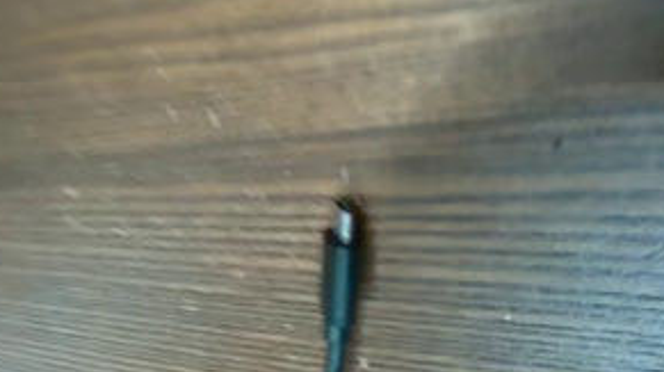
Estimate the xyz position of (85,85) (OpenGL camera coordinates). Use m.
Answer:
(-0.065, 0.027, -0.194)

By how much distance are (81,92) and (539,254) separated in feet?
0.41

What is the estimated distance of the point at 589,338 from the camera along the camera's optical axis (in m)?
0.15

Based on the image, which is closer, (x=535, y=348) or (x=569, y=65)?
(x=569, y=65)

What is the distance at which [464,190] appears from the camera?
150 millimetres

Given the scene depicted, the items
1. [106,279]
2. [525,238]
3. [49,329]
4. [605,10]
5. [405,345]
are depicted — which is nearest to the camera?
[605,10]

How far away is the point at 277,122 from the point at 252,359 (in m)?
0.07

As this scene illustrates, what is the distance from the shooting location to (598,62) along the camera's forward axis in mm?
128

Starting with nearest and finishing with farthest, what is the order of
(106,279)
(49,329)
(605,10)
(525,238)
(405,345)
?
(605,10) → (525,238) → (405,345) → (106,279) → (49,329)

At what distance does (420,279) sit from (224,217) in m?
0.05

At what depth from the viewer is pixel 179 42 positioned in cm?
17.1

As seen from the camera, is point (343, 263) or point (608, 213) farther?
point (343, 263)

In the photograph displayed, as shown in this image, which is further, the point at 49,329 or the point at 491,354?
the point at 49,329

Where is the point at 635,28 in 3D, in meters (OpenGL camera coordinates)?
(0.049, 0.026, -0.123)

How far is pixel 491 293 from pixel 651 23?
63mm

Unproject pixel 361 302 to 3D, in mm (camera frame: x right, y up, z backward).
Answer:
(7, -28, -177)

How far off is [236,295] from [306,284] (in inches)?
1.00

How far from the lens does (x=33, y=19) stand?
19.3 cm

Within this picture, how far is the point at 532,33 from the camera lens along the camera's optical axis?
13.1 centimetres

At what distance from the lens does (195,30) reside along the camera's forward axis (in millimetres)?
168

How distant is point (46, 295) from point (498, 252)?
16.1 centimetres

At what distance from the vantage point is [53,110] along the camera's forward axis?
20.4 cm

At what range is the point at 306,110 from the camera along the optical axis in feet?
0.53
